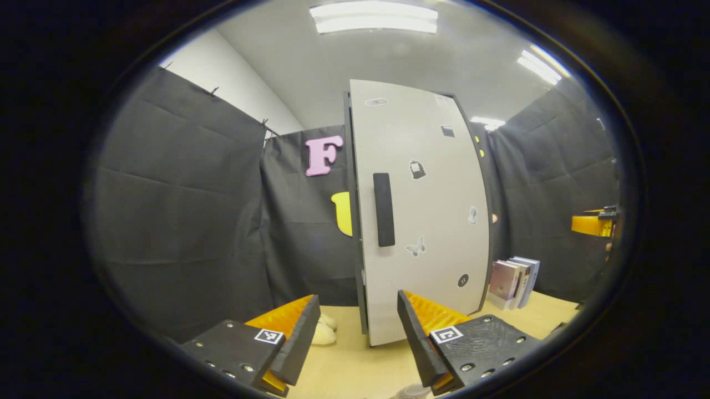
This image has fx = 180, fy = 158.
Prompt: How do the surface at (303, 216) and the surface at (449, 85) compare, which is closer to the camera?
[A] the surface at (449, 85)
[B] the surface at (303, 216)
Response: B

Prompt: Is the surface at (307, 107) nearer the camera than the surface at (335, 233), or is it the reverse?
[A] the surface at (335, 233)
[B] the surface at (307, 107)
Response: A

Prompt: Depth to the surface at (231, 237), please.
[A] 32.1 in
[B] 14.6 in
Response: A

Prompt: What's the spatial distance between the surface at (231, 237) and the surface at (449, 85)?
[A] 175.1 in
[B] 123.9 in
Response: B

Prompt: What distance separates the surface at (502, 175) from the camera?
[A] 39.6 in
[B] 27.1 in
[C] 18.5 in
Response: A

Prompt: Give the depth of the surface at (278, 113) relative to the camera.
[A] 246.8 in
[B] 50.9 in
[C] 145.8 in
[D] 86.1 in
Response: D

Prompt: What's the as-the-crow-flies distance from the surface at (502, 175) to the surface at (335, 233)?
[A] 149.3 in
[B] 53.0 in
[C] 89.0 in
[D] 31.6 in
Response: B

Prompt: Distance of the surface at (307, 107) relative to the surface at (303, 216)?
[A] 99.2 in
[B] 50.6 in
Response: A

